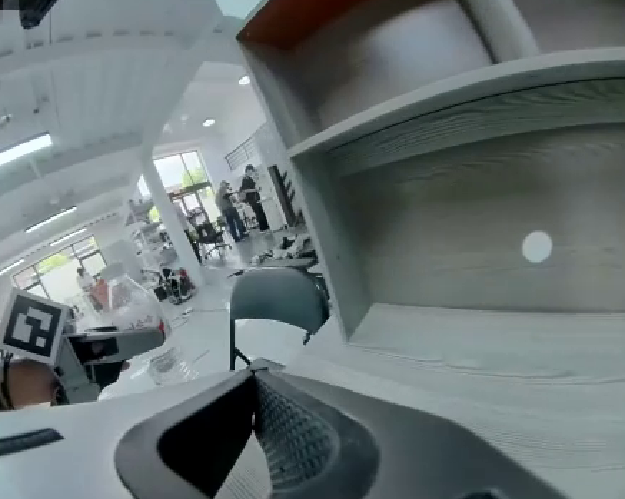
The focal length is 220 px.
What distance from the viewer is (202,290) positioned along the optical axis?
3.182m

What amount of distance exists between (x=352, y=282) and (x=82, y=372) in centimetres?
42.5

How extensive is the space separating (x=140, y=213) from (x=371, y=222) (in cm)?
431.5

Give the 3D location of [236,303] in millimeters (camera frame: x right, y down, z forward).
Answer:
(-286, 212, 775)

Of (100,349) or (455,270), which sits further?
(455,270)

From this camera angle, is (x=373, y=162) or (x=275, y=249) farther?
(x=275, y=249)

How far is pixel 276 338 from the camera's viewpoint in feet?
5.220

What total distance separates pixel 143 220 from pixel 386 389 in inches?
174.37

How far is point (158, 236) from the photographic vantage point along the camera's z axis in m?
3.335

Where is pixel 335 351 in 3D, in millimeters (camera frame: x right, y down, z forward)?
(47, 181, 373)

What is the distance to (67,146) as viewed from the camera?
1591 mm

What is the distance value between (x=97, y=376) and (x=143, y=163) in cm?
432.6

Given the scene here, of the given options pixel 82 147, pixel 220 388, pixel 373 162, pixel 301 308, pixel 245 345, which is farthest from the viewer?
pixel 82 147

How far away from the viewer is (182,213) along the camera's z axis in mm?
3729

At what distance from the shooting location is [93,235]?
322.8 centimetres

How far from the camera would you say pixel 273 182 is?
14.215 ft

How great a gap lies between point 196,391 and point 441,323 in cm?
41.0

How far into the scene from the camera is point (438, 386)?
9.97 inches

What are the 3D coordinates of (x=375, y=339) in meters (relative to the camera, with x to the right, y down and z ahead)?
(0.117, 0.158, 0.375)

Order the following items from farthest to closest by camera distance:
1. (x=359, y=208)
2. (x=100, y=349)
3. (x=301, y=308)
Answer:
(x=301, y=308) → (x=359, y=208) → (x=100, y=349)

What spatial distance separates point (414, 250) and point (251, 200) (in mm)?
4313

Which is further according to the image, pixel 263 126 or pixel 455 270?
pixel 263 126

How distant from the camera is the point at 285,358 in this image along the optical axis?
1.345 m
